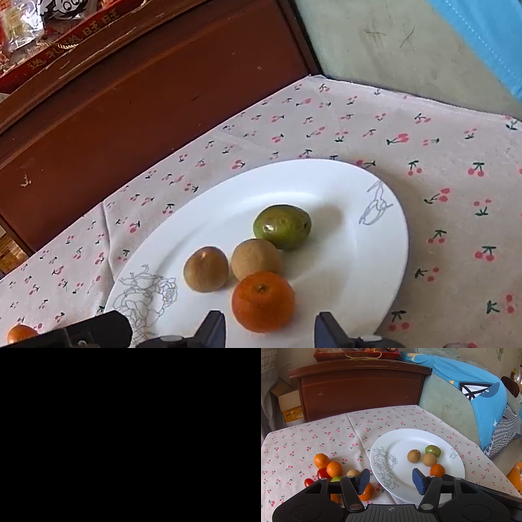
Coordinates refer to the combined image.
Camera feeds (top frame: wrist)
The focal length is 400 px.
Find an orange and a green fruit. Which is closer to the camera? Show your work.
Orange: pixel (262, 300), depth ≈ 19.2 cm
Green fruit: pixel (283, 226), depth ≈ 23.0 cm
Depths: 19.2 < 23.0
Closer: orange
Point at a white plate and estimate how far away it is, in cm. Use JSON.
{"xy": [347, 200], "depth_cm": 24.9}
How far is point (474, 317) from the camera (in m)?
0.160
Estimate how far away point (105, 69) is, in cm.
39.0
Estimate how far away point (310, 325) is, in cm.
19.5
